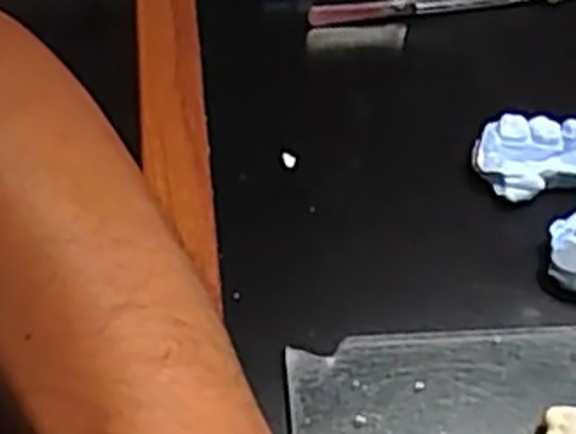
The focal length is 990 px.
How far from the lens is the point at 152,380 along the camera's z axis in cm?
23.7

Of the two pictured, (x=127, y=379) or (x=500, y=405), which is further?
(x=500, y=405)

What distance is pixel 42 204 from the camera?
0.27 metres

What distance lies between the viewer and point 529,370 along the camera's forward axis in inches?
12.03

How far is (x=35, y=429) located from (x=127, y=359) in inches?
1.14

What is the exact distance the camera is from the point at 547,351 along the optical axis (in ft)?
1.02

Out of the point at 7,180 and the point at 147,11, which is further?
the point at 147,11

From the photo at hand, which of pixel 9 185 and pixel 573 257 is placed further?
pixel 573 257

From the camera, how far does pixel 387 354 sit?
30.6cm

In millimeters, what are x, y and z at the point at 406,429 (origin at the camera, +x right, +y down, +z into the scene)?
(35, 63, 291)

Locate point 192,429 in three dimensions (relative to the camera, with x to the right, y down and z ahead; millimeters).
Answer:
(-23, 50, 231)

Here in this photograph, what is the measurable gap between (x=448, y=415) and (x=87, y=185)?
126mm

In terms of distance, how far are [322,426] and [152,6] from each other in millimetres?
196

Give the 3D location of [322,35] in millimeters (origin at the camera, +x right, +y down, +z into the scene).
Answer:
(14, -73, 401)

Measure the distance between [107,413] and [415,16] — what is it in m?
0.23

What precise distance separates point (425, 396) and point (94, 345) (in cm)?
10.7

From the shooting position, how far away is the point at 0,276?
10.22 inches

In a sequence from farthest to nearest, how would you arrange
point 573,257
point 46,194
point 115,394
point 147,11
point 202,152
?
point 147,11 > point 202,152 > point 573,257 > point 46,194 > point 115,394

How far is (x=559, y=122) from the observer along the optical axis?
1.127ft

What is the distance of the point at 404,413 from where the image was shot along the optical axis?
0.29 meters

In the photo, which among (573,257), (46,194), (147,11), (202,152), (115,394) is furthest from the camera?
(147,11)

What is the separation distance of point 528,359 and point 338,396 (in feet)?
0.20

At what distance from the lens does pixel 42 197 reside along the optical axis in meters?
0.27
